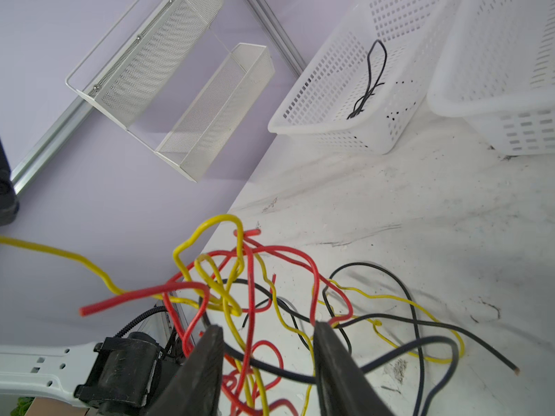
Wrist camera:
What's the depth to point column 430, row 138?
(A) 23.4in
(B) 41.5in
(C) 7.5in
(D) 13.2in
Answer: (D) 13.2in
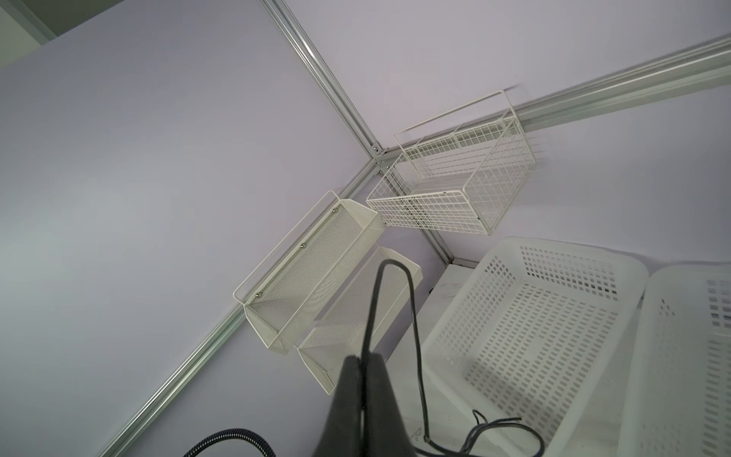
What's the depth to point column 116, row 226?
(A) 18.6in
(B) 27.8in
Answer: (A) 18.6in
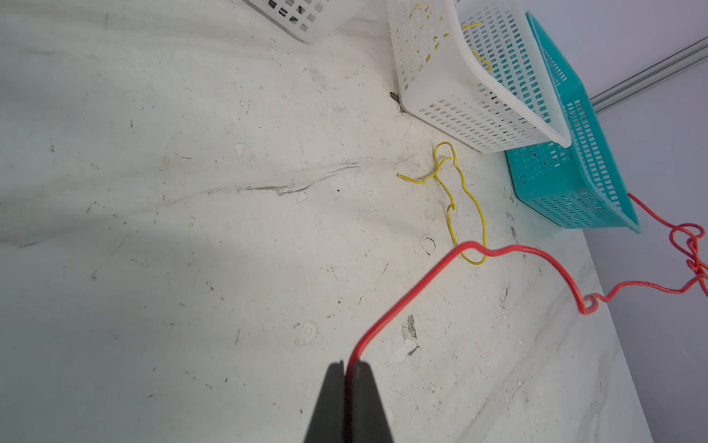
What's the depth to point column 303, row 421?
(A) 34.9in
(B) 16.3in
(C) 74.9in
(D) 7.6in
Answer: (D) 7.6in
